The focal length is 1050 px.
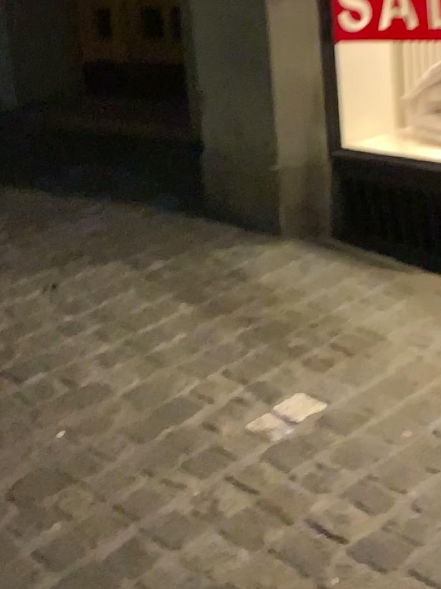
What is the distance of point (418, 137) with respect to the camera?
128 inches

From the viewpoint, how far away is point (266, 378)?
8.49ft

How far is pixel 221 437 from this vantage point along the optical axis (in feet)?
7.73

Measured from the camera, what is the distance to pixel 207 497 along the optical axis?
84.7 inches

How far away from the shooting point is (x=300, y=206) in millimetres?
3385

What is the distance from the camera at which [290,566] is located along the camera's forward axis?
1932 millimetres

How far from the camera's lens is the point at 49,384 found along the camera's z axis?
2656 millimetres

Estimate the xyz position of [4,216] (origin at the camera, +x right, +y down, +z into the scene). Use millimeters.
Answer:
(-790, -288, 3893)

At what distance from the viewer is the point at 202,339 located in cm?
282

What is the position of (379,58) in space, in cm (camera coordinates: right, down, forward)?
(51, -76, 332)

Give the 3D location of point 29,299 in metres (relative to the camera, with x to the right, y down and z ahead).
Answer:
(-0.56, 0.01, 3.15)

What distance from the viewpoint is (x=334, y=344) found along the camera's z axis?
2723 millimetres
